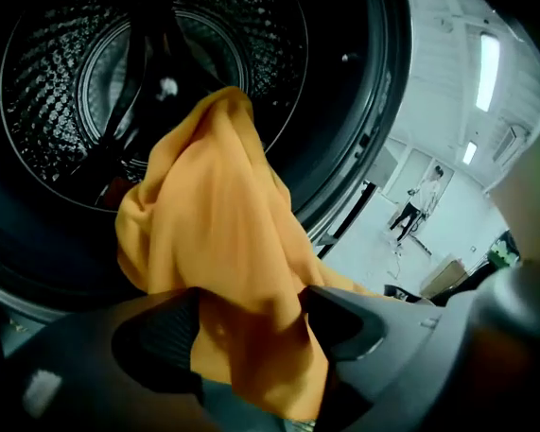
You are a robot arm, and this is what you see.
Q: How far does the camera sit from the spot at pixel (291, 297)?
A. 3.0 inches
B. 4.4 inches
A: A.
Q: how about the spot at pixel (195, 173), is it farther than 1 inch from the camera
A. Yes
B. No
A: A.
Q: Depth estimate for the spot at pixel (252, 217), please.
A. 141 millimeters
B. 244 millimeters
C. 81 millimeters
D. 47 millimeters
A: C.
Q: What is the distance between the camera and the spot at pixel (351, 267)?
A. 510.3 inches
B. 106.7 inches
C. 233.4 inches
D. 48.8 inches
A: D.
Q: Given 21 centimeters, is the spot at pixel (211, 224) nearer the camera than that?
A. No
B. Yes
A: B.
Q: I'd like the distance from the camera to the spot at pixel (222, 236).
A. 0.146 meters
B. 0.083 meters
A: B.
